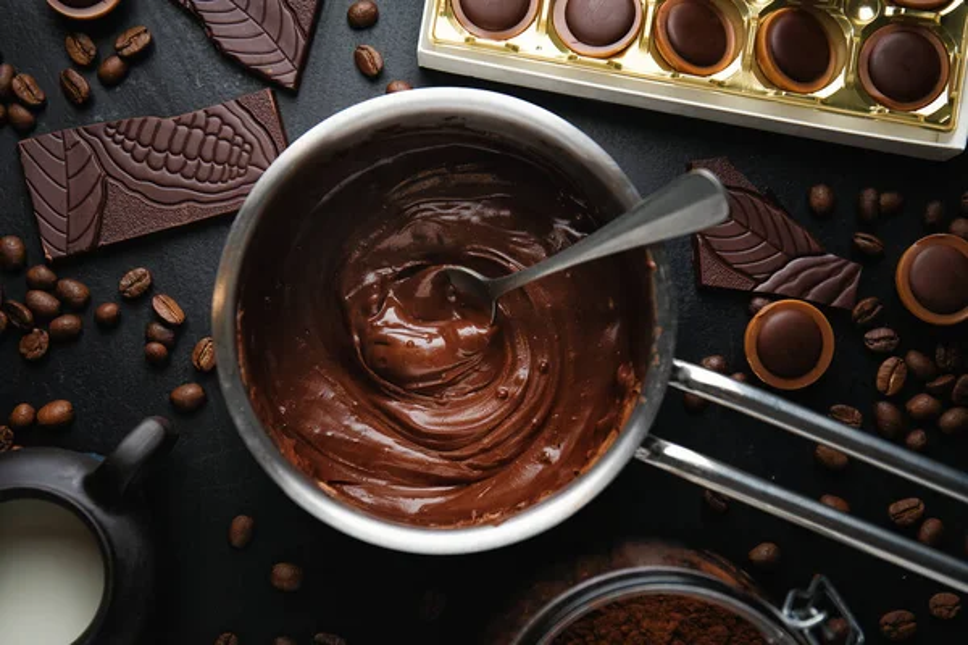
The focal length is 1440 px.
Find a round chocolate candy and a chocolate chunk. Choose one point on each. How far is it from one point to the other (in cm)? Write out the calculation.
Round chocolate candy: at (904, 66), depth ≈ 50.2 cm
Chocolate chunk: at (149, 171), depth ≈ 50.5 cm
Difference in the image plane ≈ 26.6 cm
Depth difference = 50.5 - 50.2 = 0.3 cm
Straight-line distance = √(difference in the image plane² + depth difference²) = √(26.6² + 0.3²) = 26.6 cm
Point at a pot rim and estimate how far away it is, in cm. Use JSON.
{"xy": [228, 323], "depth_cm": 41.2}
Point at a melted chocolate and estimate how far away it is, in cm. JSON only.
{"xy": [428, 350], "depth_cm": 46.0}
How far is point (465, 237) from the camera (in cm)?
46.6
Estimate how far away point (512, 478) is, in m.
0.454
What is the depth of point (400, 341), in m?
0.460
